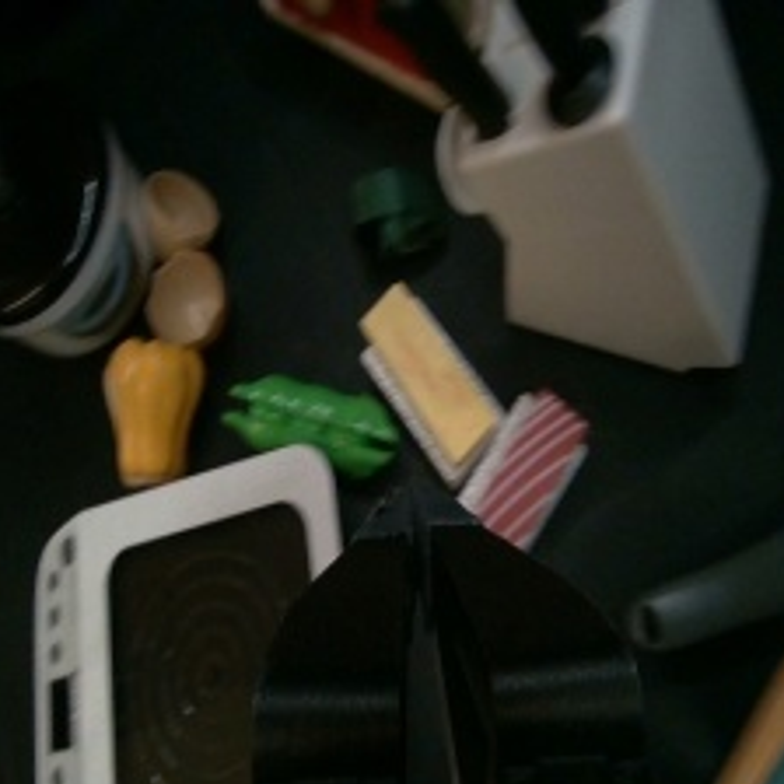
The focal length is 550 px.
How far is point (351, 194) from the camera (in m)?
0.32
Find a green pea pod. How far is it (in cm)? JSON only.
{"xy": [358, 435], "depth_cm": 27.5}
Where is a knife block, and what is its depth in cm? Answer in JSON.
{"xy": [631, 229], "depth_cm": 20.6}
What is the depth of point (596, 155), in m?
0.19
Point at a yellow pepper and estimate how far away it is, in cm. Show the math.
Position in the image: (152, 390)
Edge pixels: (110, 413), (190, 413)
Apparent span = 190 - 110 = 80 px
Physical span ≈ 4.1 cm
Distance from the camera = focal length × physical span / apparent span = 550 × 4.1 / 80 = 28.2 cm
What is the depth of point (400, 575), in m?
0.10
